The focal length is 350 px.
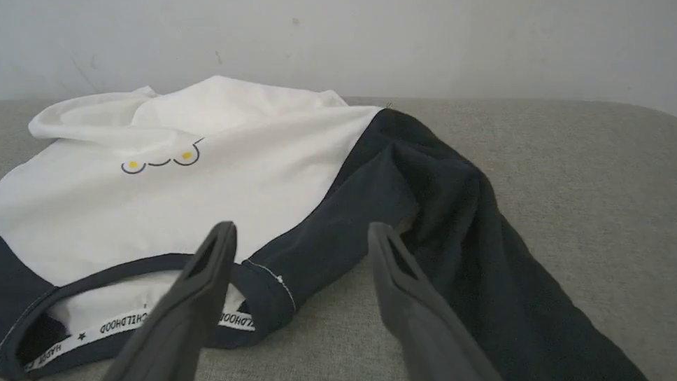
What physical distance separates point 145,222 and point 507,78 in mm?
475

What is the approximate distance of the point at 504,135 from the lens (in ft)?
1.095

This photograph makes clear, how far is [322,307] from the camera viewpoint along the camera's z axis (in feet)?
0.665

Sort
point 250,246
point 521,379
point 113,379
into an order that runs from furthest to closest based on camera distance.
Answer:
point 250,246 > point 521,379 > point 113,379

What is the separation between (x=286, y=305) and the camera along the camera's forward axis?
186 millimetres

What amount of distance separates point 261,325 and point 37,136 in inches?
12.18

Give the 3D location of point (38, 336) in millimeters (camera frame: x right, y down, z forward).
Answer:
(-181, 89, 187)

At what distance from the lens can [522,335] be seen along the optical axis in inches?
7.24

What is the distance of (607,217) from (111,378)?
308mm

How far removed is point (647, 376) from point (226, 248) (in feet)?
0.738

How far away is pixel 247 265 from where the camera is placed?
0.198m

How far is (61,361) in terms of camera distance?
179 millimetres

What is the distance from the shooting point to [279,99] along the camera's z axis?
1.061 ft

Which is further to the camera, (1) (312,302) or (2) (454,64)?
(2) (454,64)

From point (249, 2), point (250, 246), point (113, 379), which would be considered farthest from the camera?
point (249, 2)

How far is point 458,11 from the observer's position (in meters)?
0.428

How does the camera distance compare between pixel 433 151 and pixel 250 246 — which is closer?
pixel 250 246

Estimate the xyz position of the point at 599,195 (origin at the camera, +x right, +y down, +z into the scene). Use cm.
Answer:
(19.7, 0.3, 27.7)

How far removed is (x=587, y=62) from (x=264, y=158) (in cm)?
44.4

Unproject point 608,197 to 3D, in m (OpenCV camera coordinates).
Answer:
(0.202, 0.005, 0.276)

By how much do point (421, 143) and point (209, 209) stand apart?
0.537ft

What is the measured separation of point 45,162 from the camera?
27.5 cm

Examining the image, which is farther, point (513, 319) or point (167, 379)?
point (513, 319)
